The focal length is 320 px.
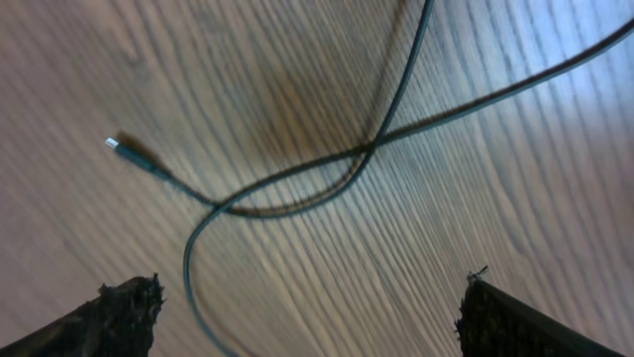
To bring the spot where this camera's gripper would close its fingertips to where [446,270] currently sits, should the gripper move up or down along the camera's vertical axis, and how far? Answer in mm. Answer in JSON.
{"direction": "down", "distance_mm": 32}

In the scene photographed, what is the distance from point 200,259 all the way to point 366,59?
173 millimetres

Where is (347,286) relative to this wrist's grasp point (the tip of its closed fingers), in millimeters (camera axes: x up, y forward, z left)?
(-45, 139, -24)

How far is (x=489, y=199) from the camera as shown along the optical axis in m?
0.211

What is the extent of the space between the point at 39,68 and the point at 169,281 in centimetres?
15.8

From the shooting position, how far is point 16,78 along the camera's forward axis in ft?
0.621

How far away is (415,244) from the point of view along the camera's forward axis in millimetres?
222

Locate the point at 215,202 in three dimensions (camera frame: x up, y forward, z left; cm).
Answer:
(-1.7, 21.4, 6.6)

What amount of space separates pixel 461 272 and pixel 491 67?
0.139m

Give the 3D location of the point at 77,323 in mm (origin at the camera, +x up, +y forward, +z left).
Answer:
(-29, 63, 47)

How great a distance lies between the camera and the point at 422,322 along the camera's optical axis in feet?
0.802

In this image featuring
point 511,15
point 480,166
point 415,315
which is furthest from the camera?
point 415,315

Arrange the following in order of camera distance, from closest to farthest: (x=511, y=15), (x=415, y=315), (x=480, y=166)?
(x=511, y=15) → (x=480, y=166) → (x=415, y=315)

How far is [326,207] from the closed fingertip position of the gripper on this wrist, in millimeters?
120

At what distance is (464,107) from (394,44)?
2.22 inches

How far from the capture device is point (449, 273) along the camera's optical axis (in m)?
0.230

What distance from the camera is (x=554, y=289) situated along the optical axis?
0.233 meters

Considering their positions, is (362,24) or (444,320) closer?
(362,24)

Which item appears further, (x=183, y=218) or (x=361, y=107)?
(x=183, y=218)

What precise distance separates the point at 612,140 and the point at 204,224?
26.1cm

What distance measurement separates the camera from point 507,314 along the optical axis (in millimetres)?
74

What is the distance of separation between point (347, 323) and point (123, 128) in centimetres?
20.8

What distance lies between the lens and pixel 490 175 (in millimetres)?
205

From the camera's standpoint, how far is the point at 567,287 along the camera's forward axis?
0.233 m

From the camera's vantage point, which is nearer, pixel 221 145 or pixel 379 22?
pixel 379 22

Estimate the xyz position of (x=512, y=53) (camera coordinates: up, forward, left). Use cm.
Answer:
(7.0, 18.1, -11.3)

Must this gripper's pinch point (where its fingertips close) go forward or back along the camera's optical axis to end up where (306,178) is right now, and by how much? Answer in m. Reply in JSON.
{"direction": "forward", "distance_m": 0.112}
